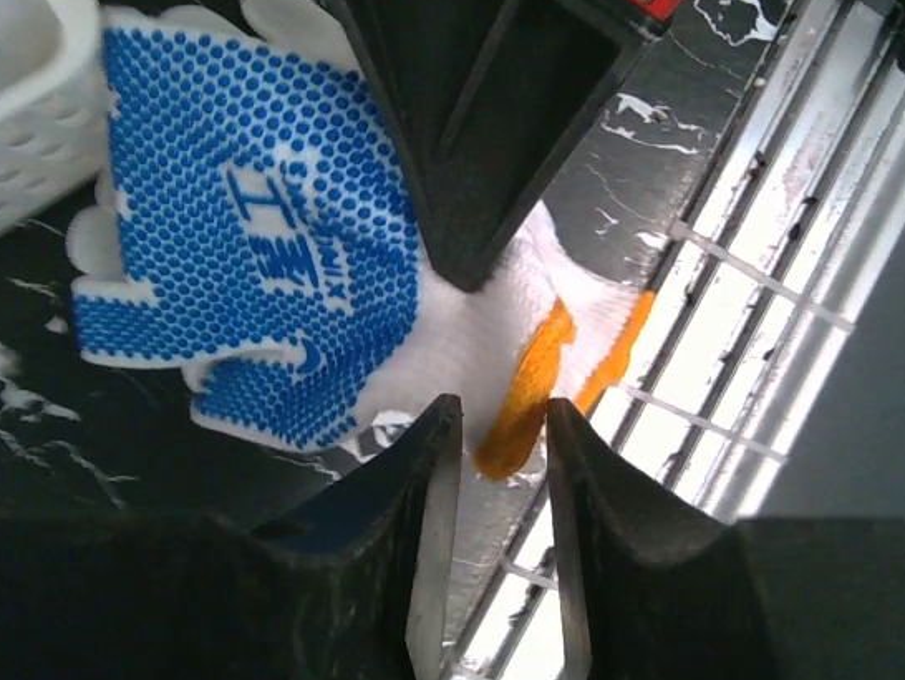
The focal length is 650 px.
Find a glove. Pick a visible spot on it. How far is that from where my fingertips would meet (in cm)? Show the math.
Where the fingertips would meet: pixel (502, 411), depth ≈ 14.9 cm
Glove: pixel (274, 277), depth ≈ 19.2 cm
Ahead = object depth − fingertip depth = 19.2 − 14.9 = 4.3 cm
Right of the fingertips ≈ -6.8 cm
Down from the fingertips ≈ -3.4 cm
Distance = √(ahead² + right² + down²) = √(4.3² + (-6.8)² + (-3.4)²) = 8.7 cm
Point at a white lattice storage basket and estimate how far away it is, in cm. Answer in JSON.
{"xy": [45, 75], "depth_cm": 16.4}
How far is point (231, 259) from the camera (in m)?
0.192
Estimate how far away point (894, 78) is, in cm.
29.3
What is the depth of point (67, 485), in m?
0.246
